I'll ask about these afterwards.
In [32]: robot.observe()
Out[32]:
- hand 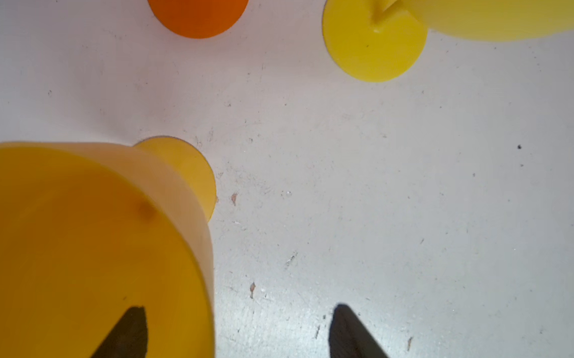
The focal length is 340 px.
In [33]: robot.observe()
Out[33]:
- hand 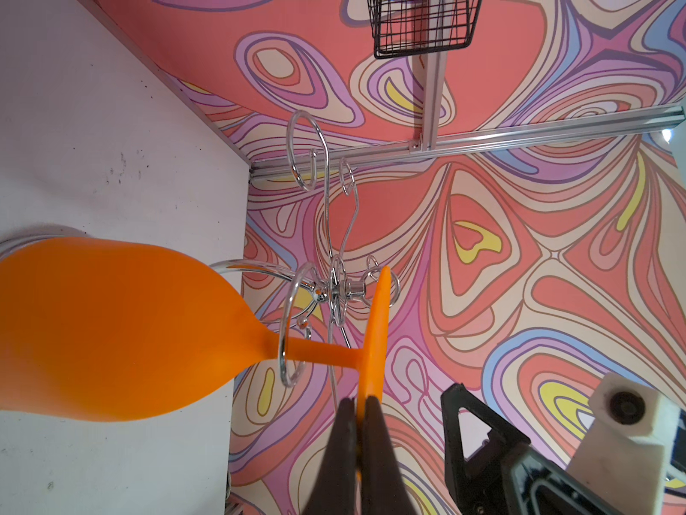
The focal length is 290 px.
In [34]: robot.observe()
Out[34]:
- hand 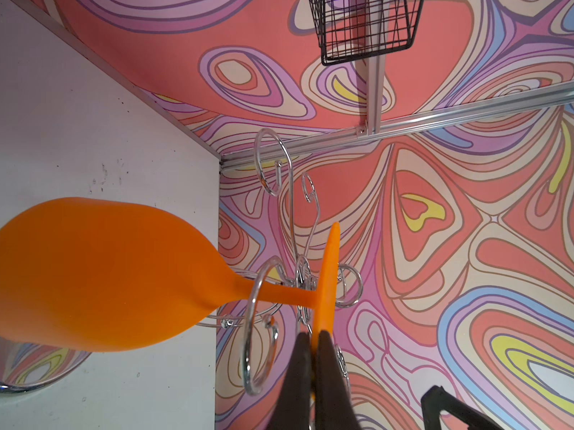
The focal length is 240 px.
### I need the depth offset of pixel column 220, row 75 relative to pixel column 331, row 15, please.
0.102 meters.

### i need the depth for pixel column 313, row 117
0.615 meters.

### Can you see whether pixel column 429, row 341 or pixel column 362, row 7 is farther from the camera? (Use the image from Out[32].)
Pixel column 429, row 341.

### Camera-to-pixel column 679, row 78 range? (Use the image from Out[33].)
0.511 meters.

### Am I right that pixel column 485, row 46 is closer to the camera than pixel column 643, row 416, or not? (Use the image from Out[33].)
No.

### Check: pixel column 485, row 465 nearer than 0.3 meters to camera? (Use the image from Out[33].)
Yes.

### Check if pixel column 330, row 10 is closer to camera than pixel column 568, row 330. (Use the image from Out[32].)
Yes.

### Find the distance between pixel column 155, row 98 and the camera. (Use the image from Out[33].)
0.465 meters.

